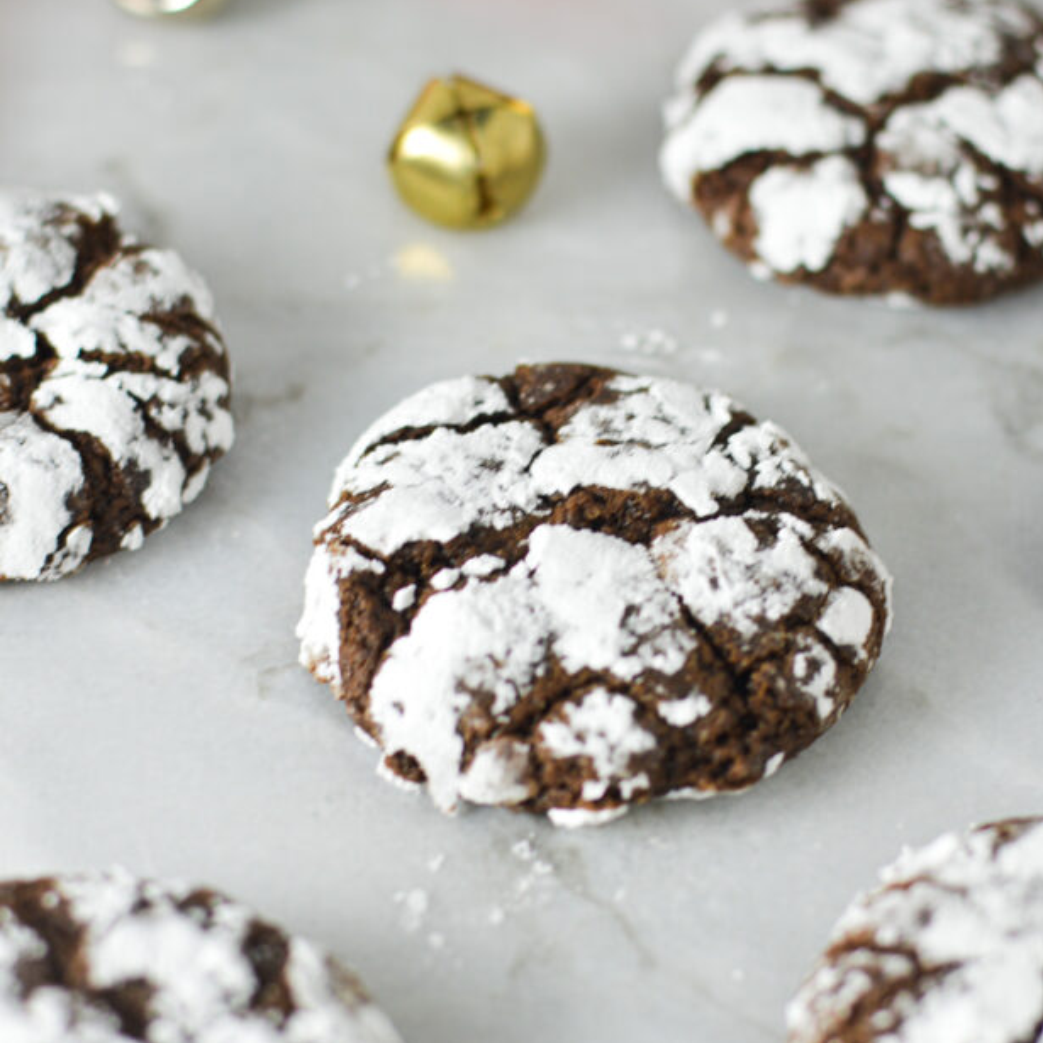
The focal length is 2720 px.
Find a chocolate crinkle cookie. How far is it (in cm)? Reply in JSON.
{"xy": [585, 594], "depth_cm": 30.8}
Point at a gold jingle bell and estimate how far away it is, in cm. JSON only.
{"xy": [465, 155], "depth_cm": 35.5}
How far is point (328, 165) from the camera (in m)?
0.377
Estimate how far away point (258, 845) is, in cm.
30.5
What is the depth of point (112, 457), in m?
0.324
